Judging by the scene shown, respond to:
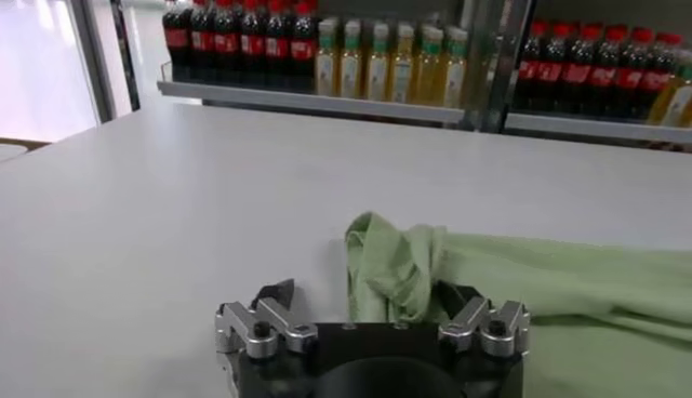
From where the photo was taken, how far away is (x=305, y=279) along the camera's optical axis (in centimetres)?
24.4

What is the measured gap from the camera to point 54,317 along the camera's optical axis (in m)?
0.20

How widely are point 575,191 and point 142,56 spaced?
1.91 meters

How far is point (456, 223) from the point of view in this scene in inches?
12.71

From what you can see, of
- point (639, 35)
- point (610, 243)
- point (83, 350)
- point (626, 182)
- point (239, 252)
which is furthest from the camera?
point (639, 35)

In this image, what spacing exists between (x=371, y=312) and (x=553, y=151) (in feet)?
1.40

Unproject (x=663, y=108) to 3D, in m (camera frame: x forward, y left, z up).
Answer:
(0.990, -0.888, 0.268)

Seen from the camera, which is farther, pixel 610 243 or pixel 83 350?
pixel 610 243

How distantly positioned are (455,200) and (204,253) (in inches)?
9.46

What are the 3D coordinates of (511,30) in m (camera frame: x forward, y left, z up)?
(0.818, -0.384, 0.401)

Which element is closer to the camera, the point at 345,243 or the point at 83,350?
the point at 83,350

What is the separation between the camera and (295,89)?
3.375 feet

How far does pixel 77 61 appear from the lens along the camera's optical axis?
1.73 meters

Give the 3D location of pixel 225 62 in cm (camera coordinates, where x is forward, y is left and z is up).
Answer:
(100.6, 34.2, 40.3)

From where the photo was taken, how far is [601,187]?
418 millimetres

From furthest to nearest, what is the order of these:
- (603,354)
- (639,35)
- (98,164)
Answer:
(639,35)
(98,164)
(603,354)

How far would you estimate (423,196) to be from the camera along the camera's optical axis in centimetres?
36.3

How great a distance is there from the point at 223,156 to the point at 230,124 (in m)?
0.12

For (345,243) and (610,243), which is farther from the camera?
(610,243)

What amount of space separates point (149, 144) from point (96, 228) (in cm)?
18.1

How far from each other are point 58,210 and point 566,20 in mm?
1463

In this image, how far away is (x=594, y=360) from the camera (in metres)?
0.20

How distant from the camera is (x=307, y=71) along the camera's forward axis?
39.74 inches
